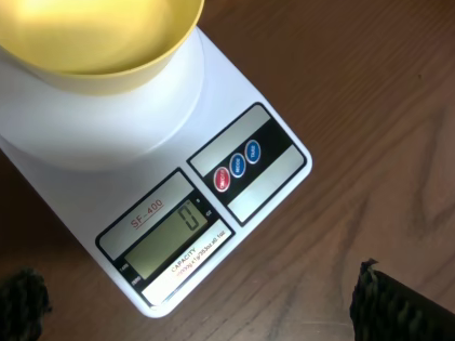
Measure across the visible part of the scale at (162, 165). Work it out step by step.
Actual size ≈ 14.9 cm
Edges: (42, 196), (214, 46)
Apparent size = √((214 − 42)² + (196 − 46)²) = 228 px
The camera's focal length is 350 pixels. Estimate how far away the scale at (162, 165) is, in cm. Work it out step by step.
Depth = focal length × actual size ÷ apparent size = 350 × 14.9 ÷ 228 = 22.9 cm
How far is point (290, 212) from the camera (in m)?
0.25
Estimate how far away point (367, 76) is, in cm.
28.9
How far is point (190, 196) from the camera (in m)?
0.22
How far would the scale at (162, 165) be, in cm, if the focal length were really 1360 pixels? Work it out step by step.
Depth = focal length × actual size ÷ apparent size = 1360 × 14.9 ÷ 228 = 88.9 cm
